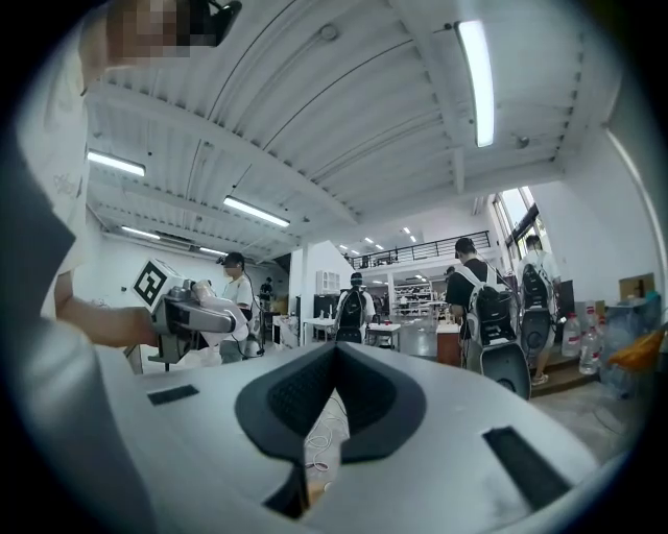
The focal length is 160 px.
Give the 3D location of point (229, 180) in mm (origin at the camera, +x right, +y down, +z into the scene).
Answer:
(-1666, -1231, 2095)

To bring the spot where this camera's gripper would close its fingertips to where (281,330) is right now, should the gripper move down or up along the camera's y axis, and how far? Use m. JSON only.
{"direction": "down", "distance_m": 1.704}

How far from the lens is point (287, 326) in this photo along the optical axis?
11.966 ft

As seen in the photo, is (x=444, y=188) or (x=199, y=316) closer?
(x=199, y=316)

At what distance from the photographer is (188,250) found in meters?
4.003

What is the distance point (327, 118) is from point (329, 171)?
0.827 meters

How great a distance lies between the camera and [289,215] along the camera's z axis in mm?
3317

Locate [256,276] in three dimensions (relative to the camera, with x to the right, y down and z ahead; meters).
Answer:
(-2.756, 0.675, 5.265)

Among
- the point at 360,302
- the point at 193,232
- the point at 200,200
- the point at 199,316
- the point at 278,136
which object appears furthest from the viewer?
the point at 193,232

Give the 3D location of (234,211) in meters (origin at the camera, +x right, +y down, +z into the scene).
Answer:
(-2.144, -1.013, 3.006)

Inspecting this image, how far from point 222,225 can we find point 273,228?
4.495 ft

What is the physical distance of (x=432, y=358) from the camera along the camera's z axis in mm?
1998

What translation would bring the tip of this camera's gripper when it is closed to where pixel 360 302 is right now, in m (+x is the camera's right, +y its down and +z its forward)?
(0.385, 0.575, 2.024)

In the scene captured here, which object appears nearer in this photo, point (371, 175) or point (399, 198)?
point (371, 175)

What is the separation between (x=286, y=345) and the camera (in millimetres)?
3485

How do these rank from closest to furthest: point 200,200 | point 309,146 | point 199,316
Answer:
point 199,316
point 309,146
point 200,200

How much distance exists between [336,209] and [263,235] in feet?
7.824

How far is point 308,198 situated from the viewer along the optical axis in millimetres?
2750

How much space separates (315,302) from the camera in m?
4.002

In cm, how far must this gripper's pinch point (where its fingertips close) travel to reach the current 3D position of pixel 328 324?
314.7

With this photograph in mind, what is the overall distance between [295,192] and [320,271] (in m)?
3.345

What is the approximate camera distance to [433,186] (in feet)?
7.538

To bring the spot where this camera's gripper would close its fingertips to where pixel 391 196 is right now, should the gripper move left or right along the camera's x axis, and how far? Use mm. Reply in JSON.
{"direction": "right", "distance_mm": 1083}

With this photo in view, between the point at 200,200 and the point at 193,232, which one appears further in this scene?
the point at 193,232

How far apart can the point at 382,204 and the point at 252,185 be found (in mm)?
2418

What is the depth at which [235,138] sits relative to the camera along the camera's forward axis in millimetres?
1352

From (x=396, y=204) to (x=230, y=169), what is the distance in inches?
114.56
